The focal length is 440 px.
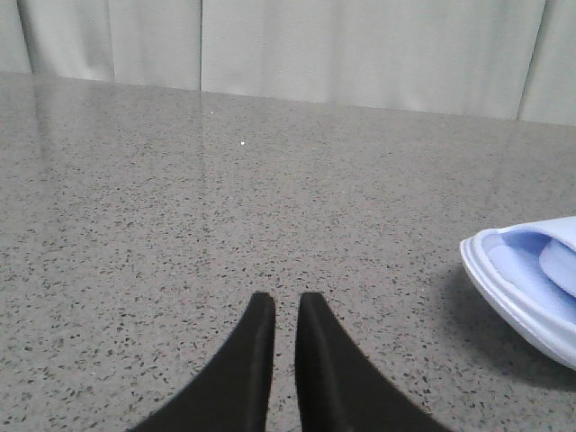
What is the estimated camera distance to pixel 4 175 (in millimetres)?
344

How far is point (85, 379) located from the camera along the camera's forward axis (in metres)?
0.184

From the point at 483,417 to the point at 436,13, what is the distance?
0.520 m

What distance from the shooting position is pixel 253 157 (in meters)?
0.420

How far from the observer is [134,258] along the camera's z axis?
0.262 m

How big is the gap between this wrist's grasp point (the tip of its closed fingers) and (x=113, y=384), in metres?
0.106

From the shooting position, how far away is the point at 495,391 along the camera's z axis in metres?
0.196

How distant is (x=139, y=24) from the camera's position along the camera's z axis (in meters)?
0.590

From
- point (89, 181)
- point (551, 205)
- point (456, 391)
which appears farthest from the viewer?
point (551, 205)

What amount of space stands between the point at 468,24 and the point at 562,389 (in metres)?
0.500

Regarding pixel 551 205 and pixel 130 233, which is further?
pixel 551 205

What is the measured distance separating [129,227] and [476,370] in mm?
218

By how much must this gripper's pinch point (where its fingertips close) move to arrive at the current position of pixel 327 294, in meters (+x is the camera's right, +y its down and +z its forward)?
(0.022, 0.020, 0.130)

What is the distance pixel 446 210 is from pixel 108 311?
0.844 feet

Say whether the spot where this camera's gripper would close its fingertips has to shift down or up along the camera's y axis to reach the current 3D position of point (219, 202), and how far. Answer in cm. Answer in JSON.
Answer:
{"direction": "up", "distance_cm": 3.0}

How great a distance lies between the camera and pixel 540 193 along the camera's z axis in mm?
402

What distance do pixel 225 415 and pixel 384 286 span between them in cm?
20.6

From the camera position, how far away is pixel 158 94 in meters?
0.593

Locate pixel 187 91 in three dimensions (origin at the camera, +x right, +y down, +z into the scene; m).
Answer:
(-0.141, -0.149, 0.619)

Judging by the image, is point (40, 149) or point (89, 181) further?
point (40, 149)

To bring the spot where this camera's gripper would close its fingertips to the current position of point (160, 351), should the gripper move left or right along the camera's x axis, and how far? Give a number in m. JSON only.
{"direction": "left", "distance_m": 0.057}

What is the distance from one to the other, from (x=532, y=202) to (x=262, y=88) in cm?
37.6

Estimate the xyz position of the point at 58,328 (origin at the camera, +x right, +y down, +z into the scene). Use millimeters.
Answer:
(-107, 60, 208)

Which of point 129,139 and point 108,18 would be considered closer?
point 129,139

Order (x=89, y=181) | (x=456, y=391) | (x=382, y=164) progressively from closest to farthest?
1. (x=456, y=391)
2. (x=89, y=181)
3. (x=382, y=164)

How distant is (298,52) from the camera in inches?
23.59

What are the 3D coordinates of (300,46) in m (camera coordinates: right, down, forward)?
(0.015, -0.204, 0.596)
